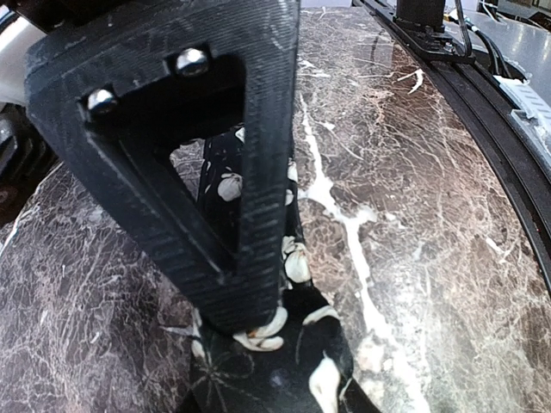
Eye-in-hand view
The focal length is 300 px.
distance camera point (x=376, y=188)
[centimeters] 14.7
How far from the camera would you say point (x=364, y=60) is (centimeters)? 24.9
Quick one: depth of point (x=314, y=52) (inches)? 10.6
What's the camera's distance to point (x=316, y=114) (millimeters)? 195
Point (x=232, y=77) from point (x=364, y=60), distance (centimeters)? 24.1
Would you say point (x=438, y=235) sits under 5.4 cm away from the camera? no
